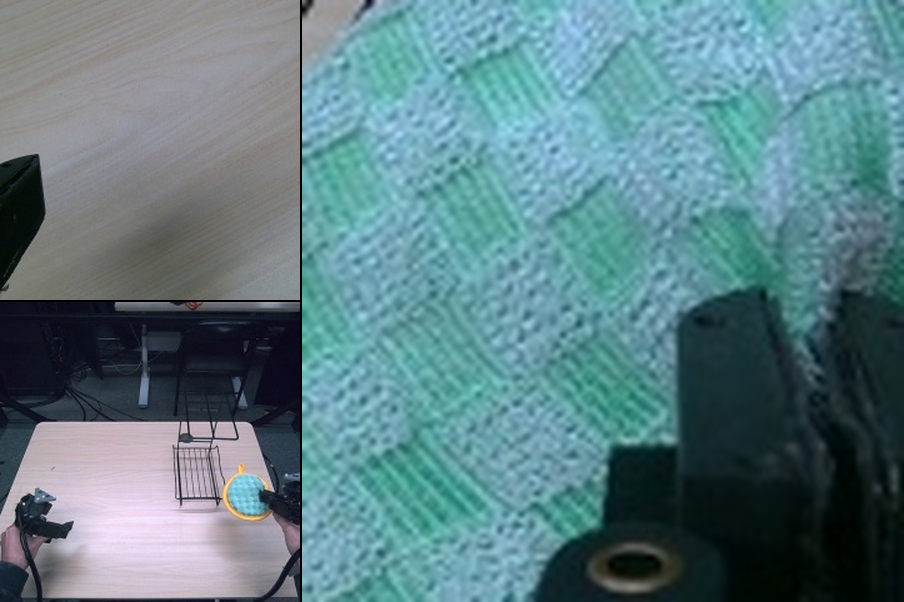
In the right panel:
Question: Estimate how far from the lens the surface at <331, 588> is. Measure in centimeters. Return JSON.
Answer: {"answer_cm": 11.0}

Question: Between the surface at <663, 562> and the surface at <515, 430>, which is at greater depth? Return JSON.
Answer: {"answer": "surface at <515, 430>"}

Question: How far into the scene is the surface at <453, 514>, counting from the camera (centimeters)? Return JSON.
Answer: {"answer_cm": 11.0}

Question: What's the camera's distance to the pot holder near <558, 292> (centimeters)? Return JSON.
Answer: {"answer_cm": 11.7}

